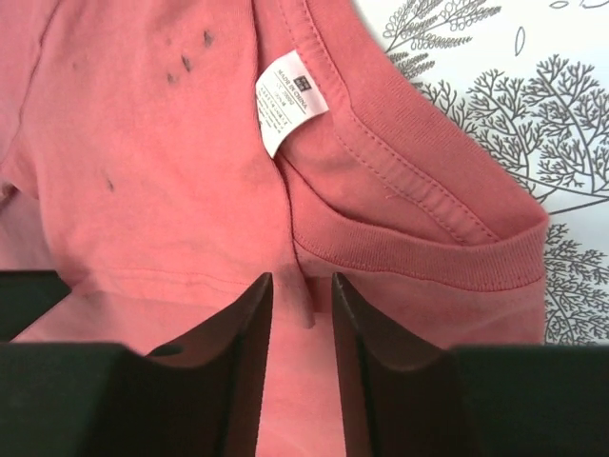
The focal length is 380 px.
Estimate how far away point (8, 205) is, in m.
0.283
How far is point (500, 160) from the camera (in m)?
0.119
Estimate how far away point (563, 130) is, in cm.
10.9
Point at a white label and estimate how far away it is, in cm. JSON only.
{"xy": [288, 95], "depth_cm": 13.6}
